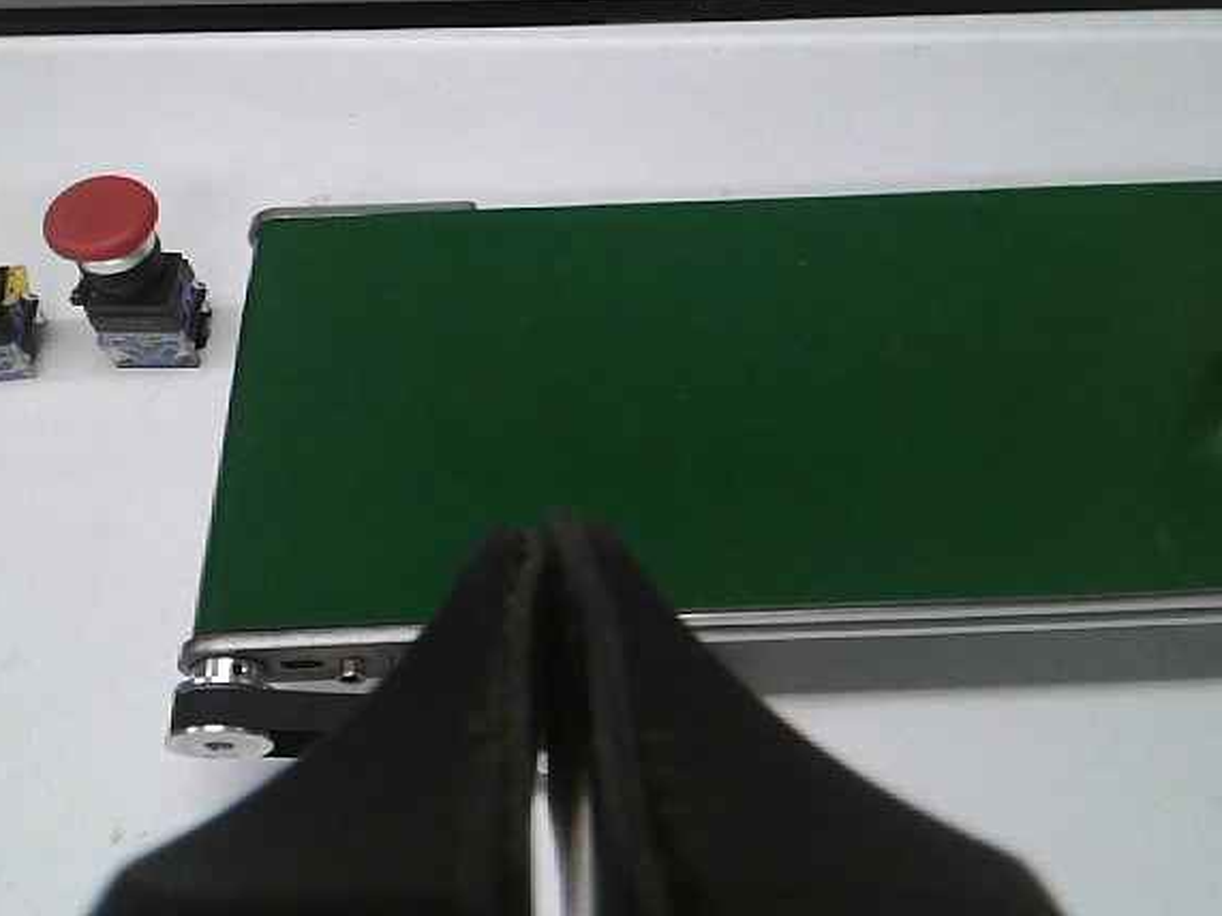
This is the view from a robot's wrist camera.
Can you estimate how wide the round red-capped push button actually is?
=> 3.7 cm.
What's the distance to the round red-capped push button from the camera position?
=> 36.2 cm.
